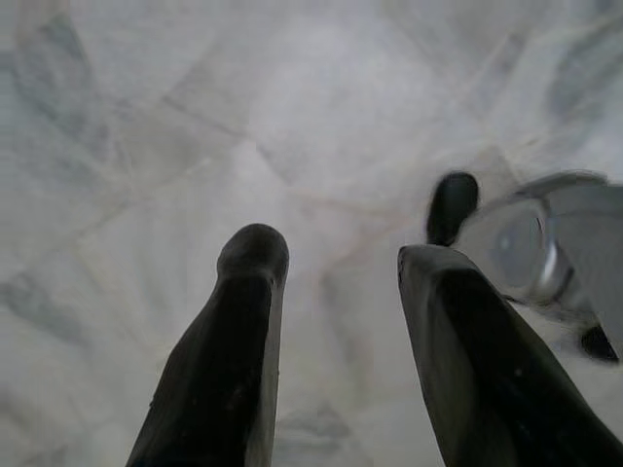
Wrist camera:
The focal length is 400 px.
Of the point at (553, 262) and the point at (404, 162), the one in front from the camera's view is the point at (553, 262).
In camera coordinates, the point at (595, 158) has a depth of 0.58 m.
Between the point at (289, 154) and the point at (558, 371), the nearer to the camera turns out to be the point at (558, 371).
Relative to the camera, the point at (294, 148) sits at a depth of 0.60 m.
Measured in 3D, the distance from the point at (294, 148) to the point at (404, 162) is 0.17 m.
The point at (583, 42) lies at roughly 0.55 m from the camera.
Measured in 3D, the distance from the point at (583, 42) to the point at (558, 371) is 0.67 m.
